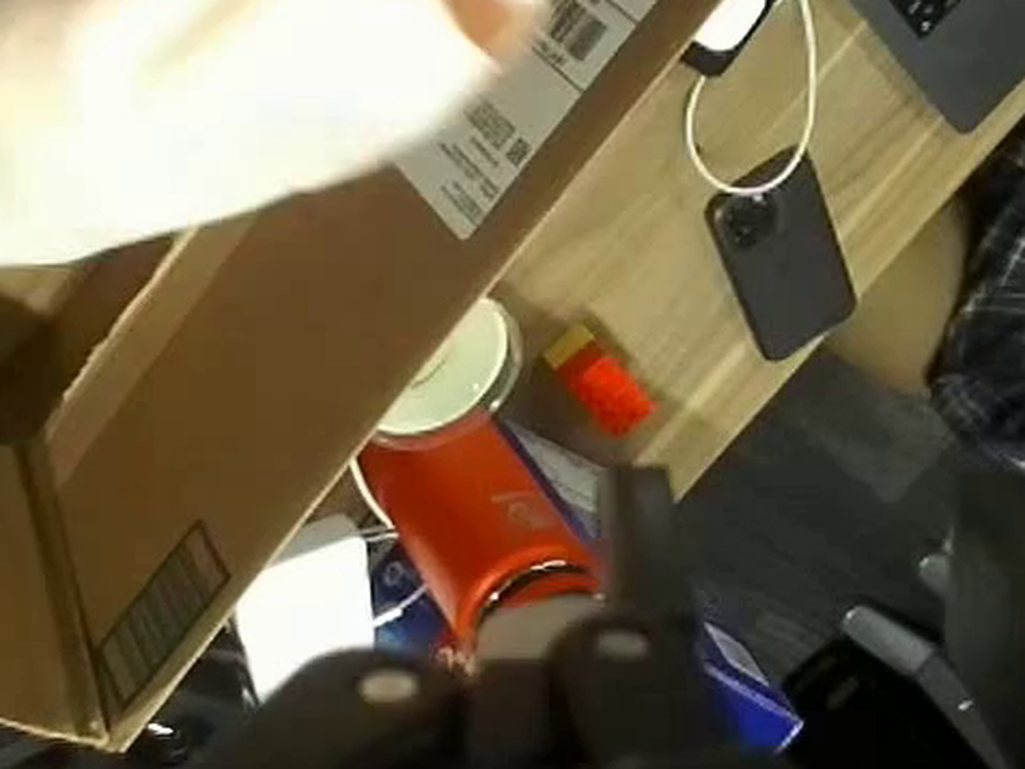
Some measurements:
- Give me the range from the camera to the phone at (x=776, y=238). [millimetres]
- Roughly 1001 mm.
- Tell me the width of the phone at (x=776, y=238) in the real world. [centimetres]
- About 7.6 cm, judging by the image.
